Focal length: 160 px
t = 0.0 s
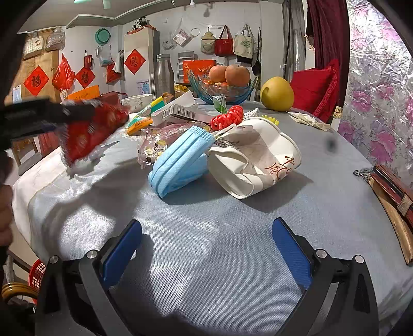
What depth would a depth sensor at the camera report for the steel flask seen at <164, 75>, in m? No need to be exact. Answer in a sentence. The distance between the camera and the steel flask seen at <164, 75> comes out to 0.46 m.
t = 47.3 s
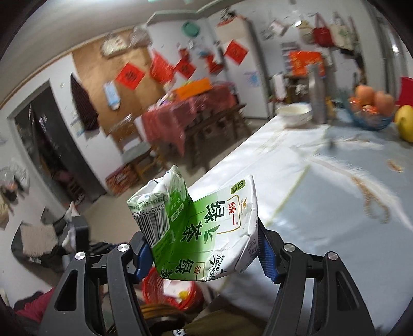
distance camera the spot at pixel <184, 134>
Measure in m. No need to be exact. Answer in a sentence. The spot at pixel <184, 134> is at a depth of 1.47 m.
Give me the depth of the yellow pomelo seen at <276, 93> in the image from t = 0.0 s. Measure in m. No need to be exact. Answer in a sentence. Seen from the camera, the yellow pomelo seen at <276, 93> in the image from t = 0.0 s lies at a depth of 0.44 m.
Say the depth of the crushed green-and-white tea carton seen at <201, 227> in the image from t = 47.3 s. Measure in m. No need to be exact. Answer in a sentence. From the lens, the crushed green-and-white tea carton seen at <201, 227> in the image from t = 47.3 s is about 0.11 m away.
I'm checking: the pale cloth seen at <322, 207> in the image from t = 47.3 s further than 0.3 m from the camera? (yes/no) No.
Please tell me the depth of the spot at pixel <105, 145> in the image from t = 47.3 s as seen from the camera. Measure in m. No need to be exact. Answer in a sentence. The spot at pixel <105, 145> in the image from t = 47.3 s lies at roughly 1.75 m from the camera.
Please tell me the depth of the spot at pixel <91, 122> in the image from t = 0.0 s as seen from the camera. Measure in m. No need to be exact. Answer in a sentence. Seen from the camera, the spot at pixel <91, 122> in the image from t = 0.0 s lies at a depth of 0.13 m.
